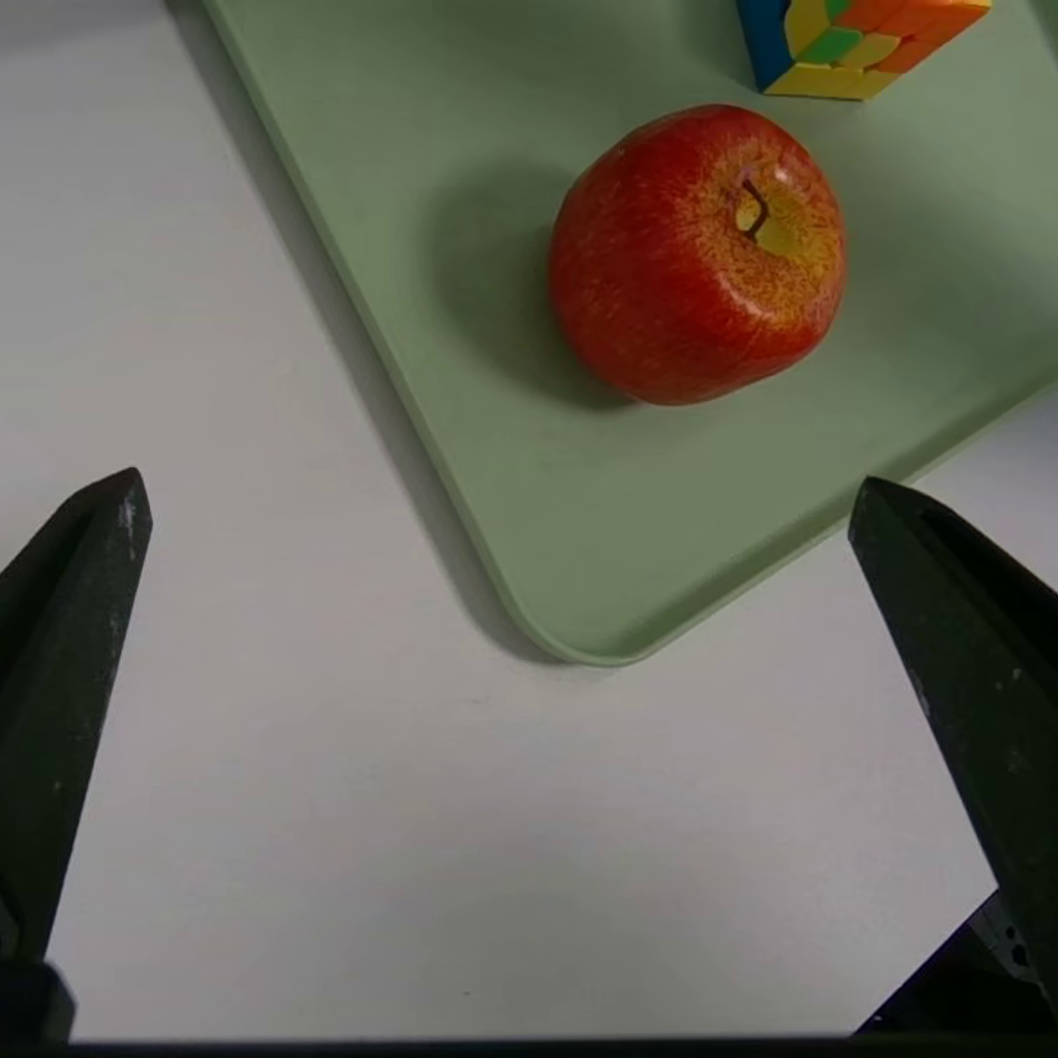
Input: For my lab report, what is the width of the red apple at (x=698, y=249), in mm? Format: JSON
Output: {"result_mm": 80}
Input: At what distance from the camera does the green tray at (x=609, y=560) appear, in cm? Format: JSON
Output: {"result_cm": 28.7}
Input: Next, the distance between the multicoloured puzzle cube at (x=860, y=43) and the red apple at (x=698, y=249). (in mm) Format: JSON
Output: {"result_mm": 157}
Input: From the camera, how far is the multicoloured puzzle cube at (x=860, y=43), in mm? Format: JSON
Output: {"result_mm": 324}
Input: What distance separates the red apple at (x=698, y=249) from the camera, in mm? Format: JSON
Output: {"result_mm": 234}
